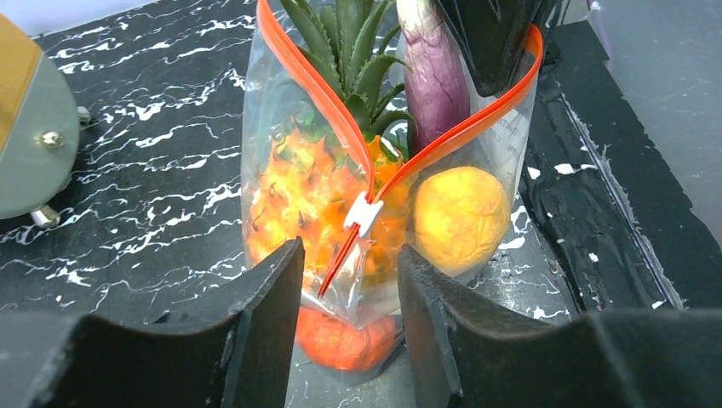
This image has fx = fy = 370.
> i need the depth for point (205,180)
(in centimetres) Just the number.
43.2
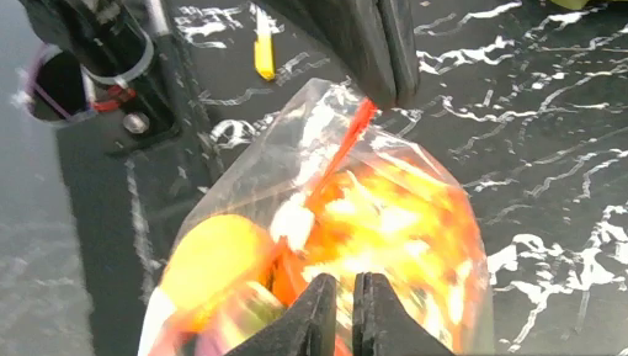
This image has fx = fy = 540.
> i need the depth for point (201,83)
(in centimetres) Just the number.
52.1
